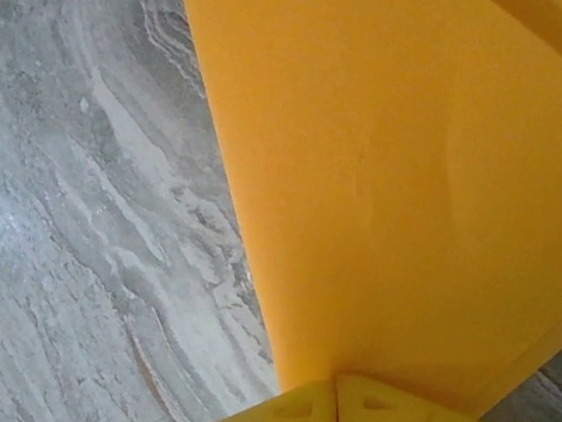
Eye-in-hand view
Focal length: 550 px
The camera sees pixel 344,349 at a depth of 88 millimeters.
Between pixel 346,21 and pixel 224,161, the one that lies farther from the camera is pixel 224,161.
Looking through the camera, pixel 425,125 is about 72 millimeters away.
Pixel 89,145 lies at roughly 114 millimeters from the camera.
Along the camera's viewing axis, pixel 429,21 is 69 millimeters out.
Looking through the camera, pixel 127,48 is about 102 millimeters away.
